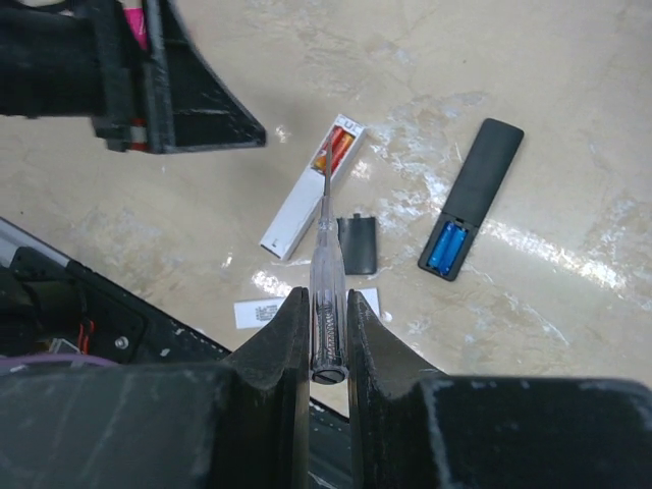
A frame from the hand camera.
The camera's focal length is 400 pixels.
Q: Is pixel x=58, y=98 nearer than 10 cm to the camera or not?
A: No.
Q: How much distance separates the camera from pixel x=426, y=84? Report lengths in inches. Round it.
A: That's 15 in.
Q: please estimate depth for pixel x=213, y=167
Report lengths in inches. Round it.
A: Somewhere near 17 in.
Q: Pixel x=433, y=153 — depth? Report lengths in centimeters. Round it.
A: It's about 38 cm away.
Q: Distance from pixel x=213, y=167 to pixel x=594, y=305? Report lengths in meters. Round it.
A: Around 0.39 m.
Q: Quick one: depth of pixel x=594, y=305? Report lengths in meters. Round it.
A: Looks like 0.35 m.
